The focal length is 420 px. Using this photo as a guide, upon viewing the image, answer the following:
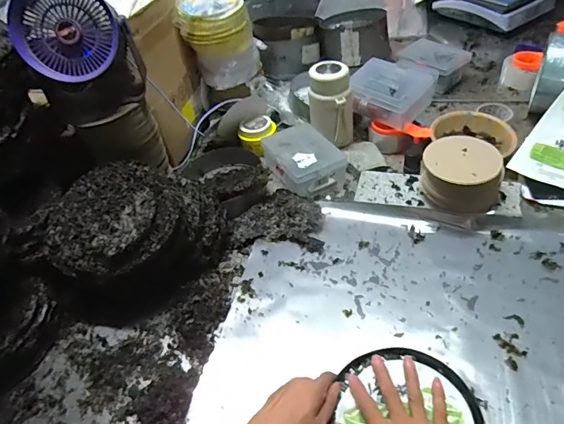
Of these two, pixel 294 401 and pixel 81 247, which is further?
pixel 81 247

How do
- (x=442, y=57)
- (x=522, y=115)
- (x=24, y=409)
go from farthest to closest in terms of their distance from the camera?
(x=442, y=57), (x=522, y=115), (x=24, y=409)

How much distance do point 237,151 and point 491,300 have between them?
27.70 inches

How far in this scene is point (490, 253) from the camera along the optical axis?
733mm

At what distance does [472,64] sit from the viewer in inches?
49.27

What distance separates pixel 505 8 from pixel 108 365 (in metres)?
1.49

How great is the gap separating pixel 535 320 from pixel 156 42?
947 millimetres

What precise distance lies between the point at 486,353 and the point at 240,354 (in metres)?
0.38

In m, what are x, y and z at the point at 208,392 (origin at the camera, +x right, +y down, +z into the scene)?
(-0.109, 0.273, 0.636)

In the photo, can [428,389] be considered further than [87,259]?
No

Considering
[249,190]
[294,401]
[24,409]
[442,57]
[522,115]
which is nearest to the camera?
[294,401]

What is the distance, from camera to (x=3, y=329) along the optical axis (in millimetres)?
686

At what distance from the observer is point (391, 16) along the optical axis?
5.978ft

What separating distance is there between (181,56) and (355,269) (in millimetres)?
689

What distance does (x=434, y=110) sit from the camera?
1.11m

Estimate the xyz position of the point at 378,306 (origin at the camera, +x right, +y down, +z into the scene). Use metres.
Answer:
(0.165, 0.162, 0.694)

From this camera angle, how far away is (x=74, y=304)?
781 mm

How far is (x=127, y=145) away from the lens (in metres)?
0.86

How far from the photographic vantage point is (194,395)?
0.63 meters

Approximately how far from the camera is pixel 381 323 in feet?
2.19

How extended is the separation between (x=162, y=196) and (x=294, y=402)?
43.1cm

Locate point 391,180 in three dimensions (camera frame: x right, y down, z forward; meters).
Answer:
(0.237, -0.067, 0.878)
